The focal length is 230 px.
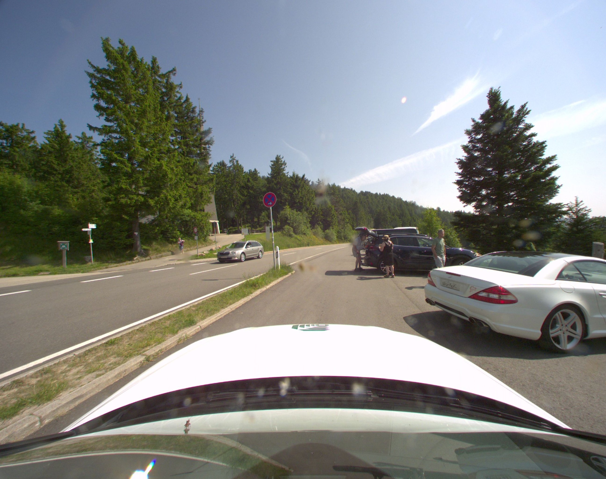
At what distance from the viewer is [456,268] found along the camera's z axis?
4.02 metres

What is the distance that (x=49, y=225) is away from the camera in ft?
64.6

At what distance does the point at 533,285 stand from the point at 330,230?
69321 millimetres

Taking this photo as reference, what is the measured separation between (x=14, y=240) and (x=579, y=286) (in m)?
30.4

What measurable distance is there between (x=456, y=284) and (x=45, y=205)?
111 feet

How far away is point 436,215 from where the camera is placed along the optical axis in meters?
22.6

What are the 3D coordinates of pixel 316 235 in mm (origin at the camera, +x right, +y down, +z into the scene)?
(2794, -744, 67158)

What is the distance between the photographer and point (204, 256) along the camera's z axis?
69.3ft

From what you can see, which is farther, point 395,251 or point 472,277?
point 395,251

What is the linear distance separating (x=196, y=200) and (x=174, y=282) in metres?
22.8

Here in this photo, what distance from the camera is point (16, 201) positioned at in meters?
20.1

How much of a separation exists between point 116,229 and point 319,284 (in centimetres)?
2002

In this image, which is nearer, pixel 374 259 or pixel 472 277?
pixel 472 277

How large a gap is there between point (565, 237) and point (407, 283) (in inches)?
928

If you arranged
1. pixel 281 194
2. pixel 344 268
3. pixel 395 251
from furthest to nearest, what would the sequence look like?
pixel 281 194, pixel 344 268, pixel 395 251

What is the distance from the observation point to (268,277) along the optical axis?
299 inches

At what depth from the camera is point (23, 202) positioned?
1989cm

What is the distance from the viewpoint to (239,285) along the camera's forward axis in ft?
22.6

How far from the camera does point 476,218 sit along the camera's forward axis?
615 inches

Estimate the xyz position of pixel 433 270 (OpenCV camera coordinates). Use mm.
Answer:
(2394, 616, 4314)

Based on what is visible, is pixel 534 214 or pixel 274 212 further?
pixel 274 212

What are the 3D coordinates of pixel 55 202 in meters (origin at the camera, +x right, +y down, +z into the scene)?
(-25.49, -3.55, 22.97)

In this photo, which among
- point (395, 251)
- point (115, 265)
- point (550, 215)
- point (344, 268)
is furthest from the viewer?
point (115, 265)
